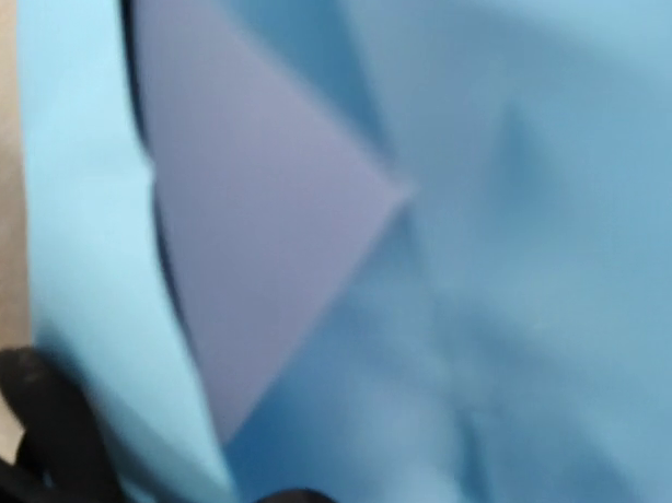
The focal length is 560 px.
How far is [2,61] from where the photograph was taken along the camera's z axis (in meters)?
0.32

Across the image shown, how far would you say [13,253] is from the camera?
0.904 ft

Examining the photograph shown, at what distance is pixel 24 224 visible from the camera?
10.89 inches

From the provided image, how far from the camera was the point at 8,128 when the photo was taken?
0.30 m

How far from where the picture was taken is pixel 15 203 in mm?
283

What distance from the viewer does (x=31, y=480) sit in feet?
0.37

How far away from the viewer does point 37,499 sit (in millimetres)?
108
